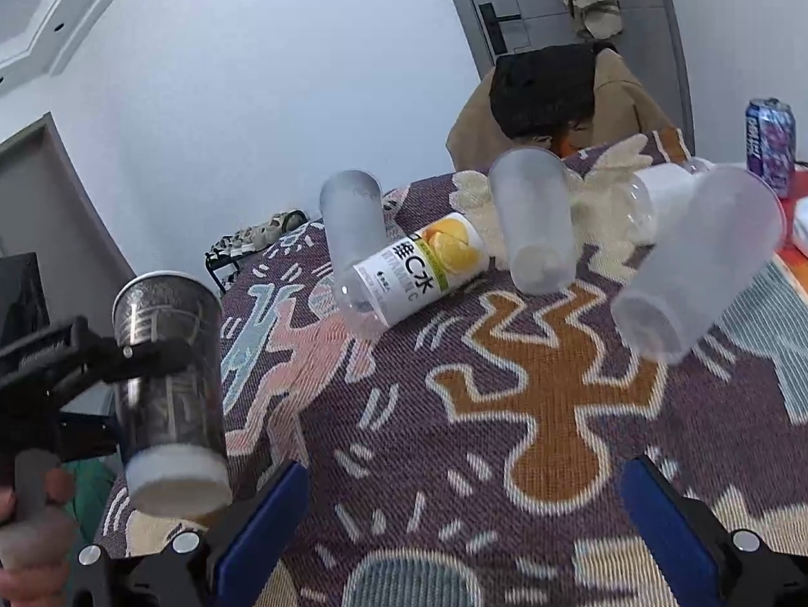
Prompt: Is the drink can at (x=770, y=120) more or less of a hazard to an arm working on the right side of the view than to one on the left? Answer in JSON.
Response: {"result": "more"}

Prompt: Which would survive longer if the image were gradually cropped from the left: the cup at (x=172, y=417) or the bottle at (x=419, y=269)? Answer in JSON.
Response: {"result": "the bottle"}

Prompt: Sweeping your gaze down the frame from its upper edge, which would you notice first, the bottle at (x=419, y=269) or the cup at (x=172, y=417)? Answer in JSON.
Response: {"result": "the bottle"}

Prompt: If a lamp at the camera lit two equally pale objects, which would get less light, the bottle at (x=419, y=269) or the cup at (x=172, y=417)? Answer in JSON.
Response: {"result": "the bottle"}

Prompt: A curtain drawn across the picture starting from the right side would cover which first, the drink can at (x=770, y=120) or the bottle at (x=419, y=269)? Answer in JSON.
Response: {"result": "the drink can"}

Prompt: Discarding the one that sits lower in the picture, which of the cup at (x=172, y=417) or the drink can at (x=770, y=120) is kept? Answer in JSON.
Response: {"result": "the drink can"}

